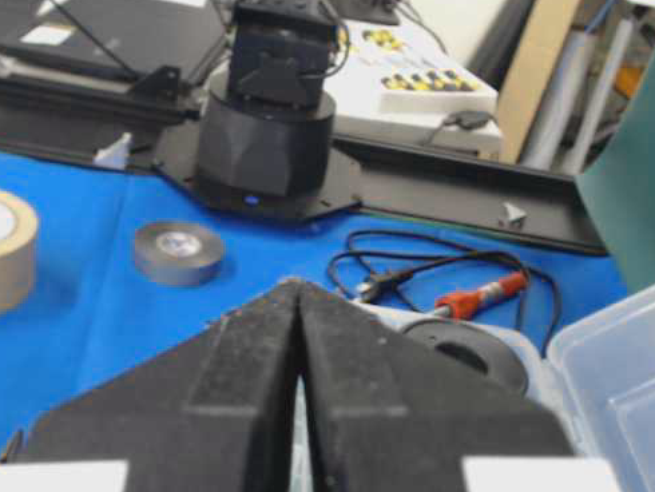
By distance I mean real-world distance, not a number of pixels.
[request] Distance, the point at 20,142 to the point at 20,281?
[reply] approximately 26.9 cm
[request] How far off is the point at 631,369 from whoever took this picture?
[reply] approximately 43.8 cm
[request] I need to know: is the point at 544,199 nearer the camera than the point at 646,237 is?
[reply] no
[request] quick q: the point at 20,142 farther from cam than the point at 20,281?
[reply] yes
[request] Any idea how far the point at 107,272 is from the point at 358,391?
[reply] approximately 58.7 cm
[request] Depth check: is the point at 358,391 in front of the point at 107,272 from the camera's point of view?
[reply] yes
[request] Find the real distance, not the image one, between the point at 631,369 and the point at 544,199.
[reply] approximately 43.5 cm
